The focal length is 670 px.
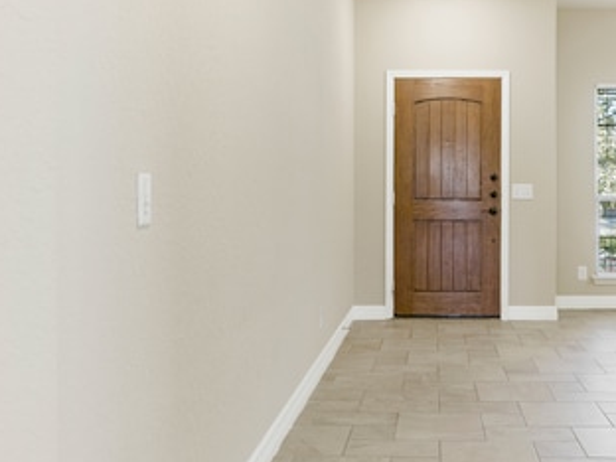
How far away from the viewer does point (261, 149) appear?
8.93ft

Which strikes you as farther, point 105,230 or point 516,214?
point 516,214

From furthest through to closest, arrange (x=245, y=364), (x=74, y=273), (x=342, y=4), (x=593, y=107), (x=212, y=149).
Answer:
(x=593, y=107)
(x=342, y=4)
(x=245, y=364)
(x=212, y=149)
(x=74, y=273)

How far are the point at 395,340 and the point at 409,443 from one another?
6.53ft

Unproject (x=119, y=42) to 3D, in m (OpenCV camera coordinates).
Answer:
(-0.40, -0.41, 1.50)

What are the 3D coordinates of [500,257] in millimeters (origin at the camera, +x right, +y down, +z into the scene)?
(1642, 229, 5507)

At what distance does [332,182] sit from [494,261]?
1.78 metres

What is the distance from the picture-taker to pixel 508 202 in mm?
5453

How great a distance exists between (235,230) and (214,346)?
1.39ft

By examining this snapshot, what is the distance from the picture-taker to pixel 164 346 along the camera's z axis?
178 centimetres

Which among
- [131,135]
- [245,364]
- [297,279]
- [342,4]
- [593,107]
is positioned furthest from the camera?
[593,107]

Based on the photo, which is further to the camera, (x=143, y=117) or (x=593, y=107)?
(x=593, y=107)

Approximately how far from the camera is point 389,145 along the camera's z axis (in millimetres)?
5593

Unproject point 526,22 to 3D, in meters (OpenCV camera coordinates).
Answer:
(1.84, -1.77, 5.33)

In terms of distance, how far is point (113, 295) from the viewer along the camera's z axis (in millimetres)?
1499

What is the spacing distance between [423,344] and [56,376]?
147 inches

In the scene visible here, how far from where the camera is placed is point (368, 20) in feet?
18.2

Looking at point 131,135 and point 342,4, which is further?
point 342,4

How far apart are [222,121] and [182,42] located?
39 cm

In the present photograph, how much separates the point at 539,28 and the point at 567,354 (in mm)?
2749

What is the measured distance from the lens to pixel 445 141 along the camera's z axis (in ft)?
18.1

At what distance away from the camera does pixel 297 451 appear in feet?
9.53

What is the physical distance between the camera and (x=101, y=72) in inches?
55.6
